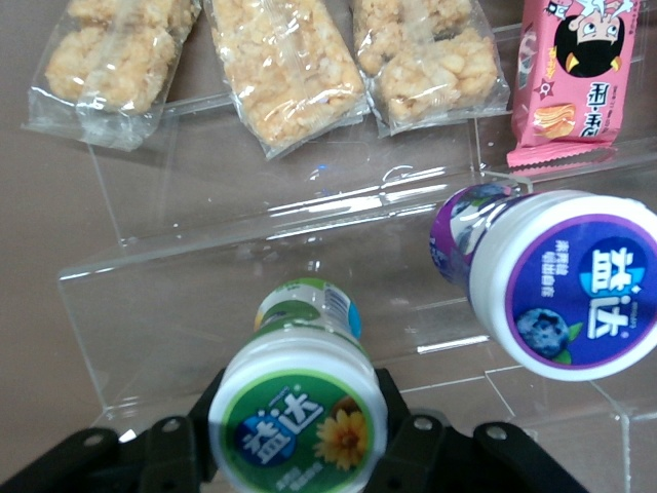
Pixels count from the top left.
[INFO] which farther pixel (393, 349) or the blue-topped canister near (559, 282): pixel (393, 349)
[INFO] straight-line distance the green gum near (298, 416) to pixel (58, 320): 26.2 centimetres
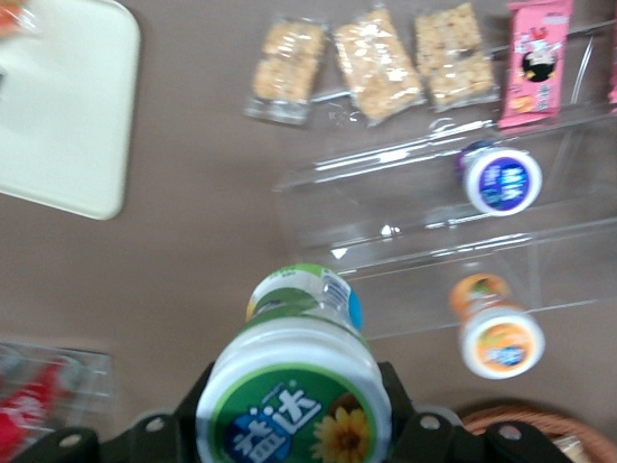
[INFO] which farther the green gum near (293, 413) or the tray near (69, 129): the tray
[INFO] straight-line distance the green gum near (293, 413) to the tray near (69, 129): 56.1 centimetres
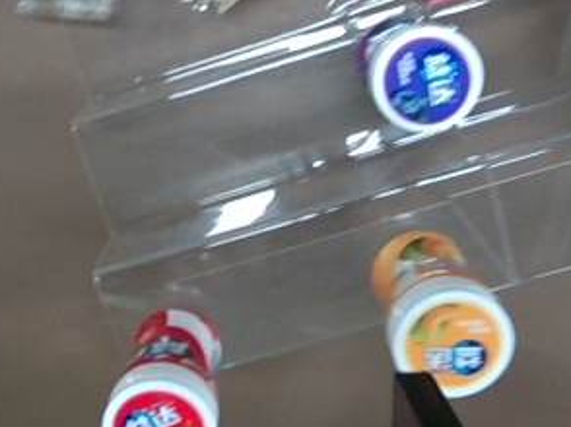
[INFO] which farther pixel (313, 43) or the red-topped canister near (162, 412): pixel (313, 43)
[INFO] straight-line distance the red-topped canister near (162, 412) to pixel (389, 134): 28.5 centimetres
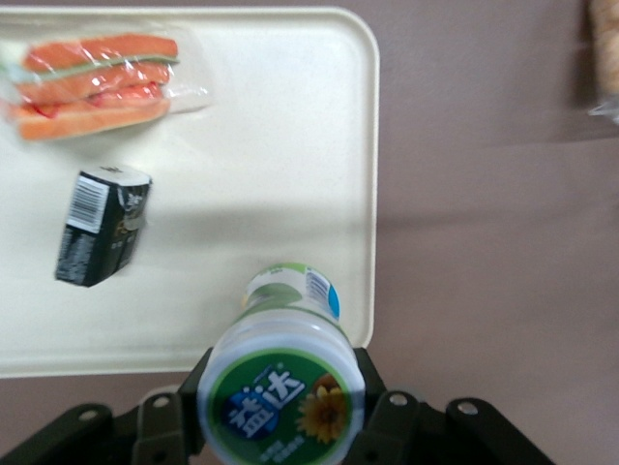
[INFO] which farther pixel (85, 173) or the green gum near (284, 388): pixel (85, 173)
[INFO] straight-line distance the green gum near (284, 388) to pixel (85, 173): 19.1 centimetres
